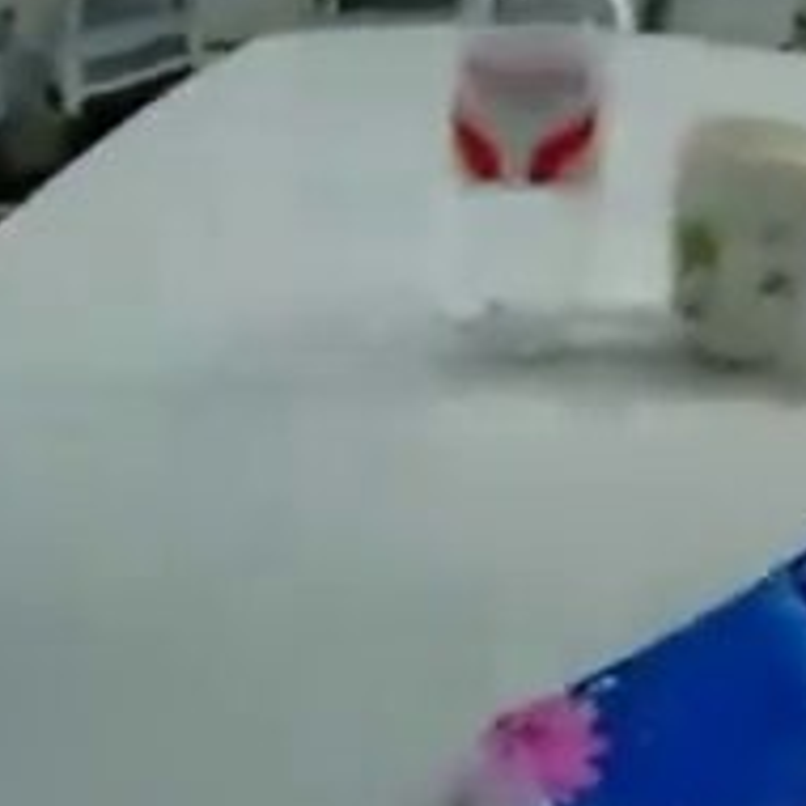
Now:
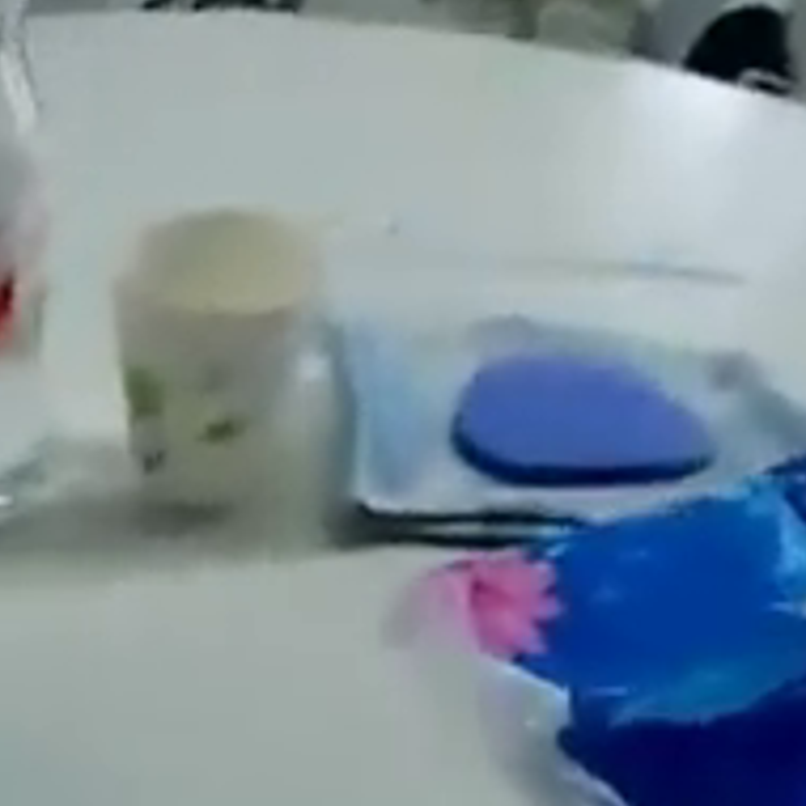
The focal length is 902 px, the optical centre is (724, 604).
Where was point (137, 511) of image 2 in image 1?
[678, 353]
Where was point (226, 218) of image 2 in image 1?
[763, 120]
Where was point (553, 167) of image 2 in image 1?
out of view
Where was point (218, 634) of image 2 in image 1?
[767, 452]
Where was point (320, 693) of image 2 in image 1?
out of view
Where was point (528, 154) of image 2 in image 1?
out of view
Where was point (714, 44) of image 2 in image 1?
out of view
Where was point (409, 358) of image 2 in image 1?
out of view
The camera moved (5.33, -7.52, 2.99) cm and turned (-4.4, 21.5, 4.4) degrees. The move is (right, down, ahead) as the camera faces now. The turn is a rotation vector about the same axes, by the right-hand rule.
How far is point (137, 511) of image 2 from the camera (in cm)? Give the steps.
Same point in image 1: (678, 353)
Lens distortion: too large to triangulate
Estimated depth ≈ 25.1 cm
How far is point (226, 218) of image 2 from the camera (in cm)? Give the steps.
Same point in image 1: (763, 120)
Lens distortion: too large to triangulate
Estimated depth ≈ 24.4 cm
